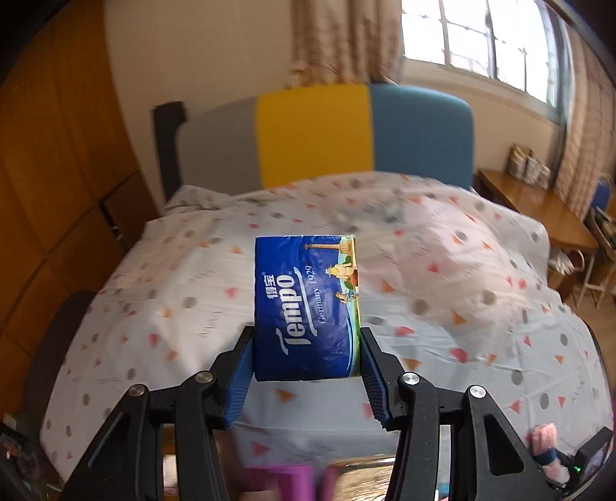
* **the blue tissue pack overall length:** 7.0 cm
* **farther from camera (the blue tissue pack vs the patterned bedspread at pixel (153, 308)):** the patterned bedspread
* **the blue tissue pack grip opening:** 4.9 cm
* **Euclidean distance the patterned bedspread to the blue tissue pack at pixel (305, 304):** 48.1 cm
